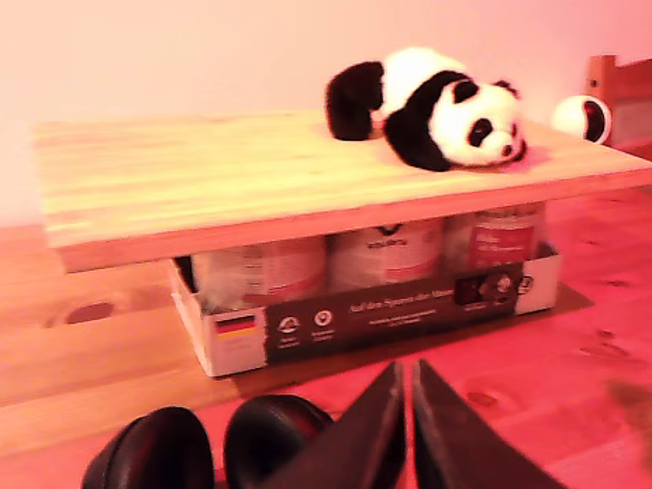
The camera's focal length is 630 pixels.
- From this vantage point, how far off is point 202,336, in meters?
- 0.478 m
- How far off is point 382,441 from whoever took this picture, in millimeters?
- 96 mm
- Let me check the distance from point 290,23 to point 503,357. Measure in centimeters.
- 47.6 cm
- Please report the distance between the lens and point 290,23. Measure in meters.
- 0.763 m
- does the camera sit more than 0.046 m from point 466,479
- yes
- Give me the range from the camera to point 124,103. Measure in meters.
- 0.731 m
